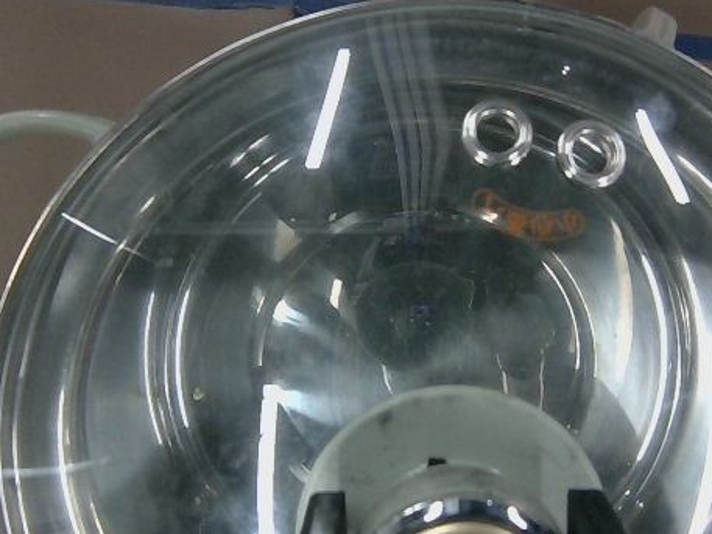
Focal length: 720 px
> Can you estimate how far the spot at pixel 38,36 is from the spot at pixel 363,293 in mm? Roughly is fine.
204
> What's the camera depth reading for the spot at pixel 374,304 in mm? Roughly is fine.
203
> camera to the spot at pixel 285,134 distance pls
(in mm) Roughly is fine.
192
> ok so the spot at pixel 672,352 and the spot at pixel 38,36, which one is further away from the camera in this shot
spot at pixel 38,36
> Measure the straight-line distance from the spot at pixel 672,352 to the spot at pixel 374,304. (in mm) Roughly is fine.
86
